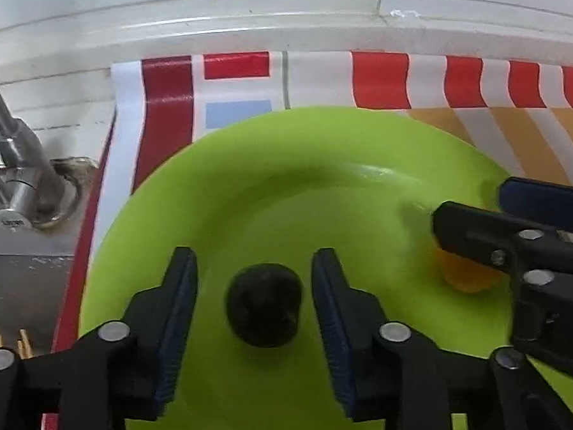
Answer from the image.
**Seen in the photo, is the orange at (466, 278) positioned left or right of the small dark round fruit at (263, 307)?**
right

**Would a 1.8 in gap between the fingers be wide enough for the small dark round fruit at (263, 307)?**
yes

